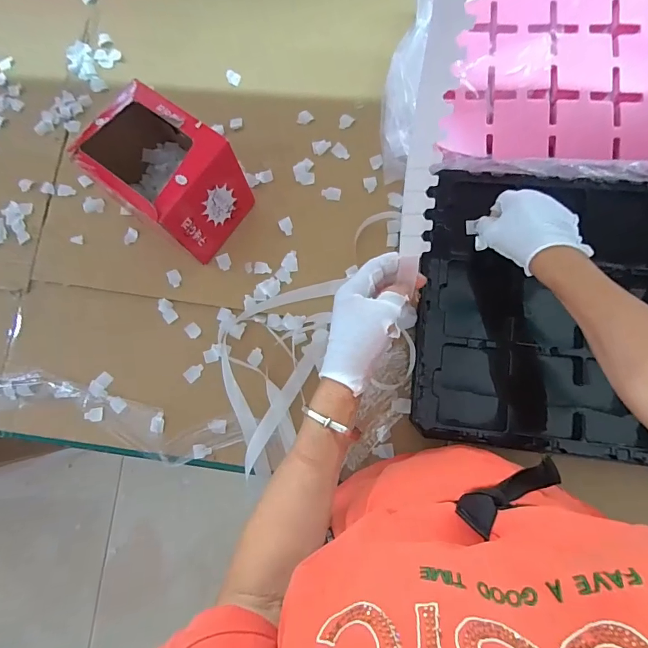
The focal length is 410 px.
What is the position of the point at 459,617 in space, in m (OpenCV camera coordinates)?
(0.063, 0.135, 0.188)

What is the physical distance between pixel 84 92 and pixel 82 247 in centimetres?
25.3

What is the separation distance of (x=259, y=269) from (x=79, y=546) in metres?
1.36

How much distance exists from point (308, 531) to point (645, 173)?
56.5 cm

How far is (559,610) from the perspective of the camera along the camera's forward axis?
0.19m

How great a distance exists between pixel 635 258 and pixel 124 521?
1500mm

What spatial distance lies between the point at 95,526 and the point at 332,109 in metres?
1.51

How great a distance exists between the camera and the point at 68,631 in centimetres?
132.9

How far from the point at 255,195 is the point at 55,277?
31.9 cm

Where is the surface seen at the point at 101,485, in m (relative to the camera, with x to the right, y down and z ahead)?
(-0.774, 0.561, 1.416)

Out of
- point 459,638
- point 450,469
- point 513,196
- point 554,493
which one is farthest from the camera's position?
point 513,196

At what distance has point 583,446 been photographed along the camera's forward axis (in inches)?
18.17

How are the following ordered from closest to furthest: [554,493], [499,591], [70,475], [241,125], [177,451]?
[499,591] → [554,493] → [177,451] → [241,125] → [70,475]

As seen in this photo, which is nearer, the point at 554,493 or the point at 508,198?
the point at 554,493

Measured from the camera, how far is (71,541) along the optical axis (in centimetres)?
135.4

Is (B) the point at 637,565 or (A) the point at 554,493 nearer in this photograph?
(B) the point at 637,565

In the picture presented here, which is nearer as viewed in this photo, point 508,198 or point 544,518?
point 544,518

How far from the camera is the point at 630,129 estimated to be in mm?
538

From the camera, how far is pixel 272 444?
521mm

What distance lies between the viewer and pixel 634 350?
324 millimetres

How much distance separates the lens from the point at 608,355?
0.35 metres

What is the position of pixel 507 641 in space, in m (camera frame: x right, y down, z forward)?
(0.082, 0.141, 0.181)

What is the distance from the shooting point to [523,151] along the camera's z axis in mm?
549
